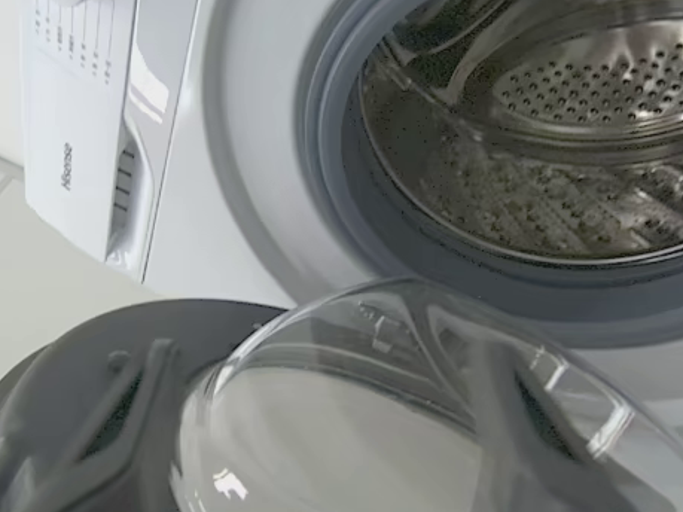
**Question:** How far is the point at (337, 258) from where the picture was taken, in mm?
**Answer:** 601 millimetres.

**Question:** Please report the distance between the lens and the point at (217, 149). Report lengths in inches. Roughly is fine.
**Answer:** 21 inches.

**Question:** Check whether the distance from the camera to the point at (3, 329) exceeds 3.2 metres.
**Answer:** No.

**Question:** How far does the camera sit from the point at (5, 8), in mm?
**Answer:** 1191 millimetres.

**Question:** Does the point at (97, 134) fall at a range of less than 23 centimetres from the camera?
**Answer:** No.

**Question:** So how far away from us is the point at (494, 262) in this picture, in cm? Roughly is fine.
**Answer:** 64 centimetres.

